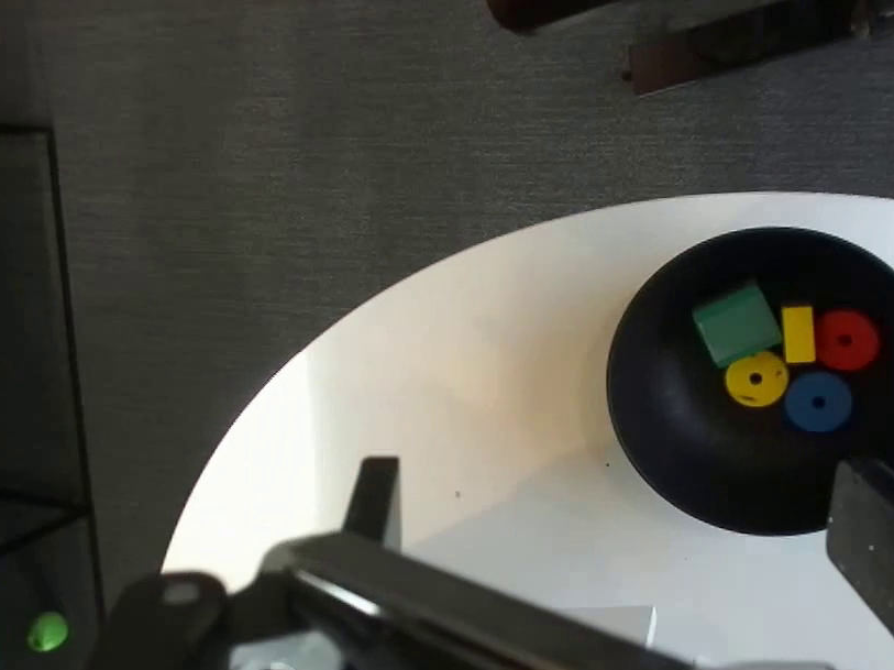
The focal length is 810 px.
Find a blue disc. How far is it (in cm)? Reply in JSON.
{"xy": [818, 393], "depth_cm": 47.0}
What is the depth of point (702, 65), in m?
1.057
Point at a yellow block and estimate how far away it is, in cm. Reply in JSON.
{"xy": [798, 323], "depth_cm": 45.0}
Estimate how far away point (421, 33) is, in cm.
123.9
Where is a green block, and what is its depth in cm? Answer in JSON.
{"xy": [735, 321], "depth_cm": 45.9}
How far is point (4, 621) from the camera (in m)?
1.821
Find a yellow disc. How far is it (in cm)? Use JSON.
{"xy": [754, 379], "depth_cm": 48.2}
